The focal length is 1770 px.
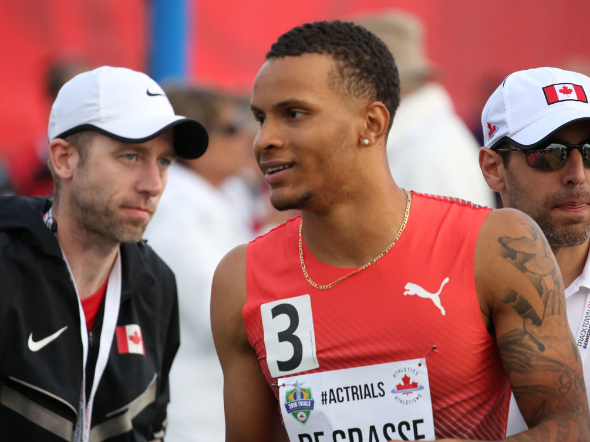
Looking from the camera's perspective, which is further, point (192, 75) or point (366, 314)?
point (192, 75)

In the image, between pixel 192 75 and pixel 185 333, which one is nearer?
pixel 185 333

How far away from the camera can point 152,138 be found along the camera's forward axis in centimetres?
724

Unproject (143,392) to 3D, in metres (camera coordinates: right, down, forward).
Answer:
(-0.62, 0.71, 7.26)

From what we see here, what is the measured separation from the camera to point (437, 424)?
542cm

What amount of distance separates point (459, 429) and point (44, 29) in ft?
41.1

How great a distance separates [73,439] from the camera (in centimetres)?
669

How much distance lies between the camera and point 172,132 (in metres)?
7.69

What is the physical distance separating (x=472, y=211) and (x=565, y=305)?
1.52 ft

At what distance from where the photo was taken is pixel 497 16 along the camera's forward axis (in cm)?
2292

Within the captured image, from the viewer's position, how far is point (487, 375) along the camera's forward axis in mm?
5476

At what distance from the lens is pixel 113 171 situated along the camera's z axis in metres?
7.25

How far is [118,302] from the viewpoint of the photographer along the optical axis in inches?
287

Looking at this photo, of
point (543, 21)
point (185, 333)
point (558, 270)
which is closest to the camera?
point (558, 270)

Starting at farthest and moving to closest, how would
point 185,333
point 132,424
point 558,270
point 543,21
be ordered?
point 543,21
point 185,333
point 132,424
point 558,270

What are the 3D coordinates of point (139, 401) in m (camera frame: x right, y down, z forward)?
(-0.63, 0.74, 7.21)

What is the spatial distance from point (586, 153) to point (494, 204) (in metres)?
6.86

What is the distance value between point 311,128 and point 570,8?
61.1ft

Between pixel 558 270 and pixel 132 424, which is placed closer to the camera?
pixel 558 270

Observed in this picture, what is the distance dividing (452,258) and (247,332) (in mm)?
824

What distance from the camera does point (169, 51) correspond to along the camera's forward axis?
518 inches

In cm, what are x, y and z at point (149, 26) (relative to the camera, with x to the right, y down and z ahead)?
(-110, -147, 1331)

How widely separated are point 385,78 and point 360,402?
1.12 meters
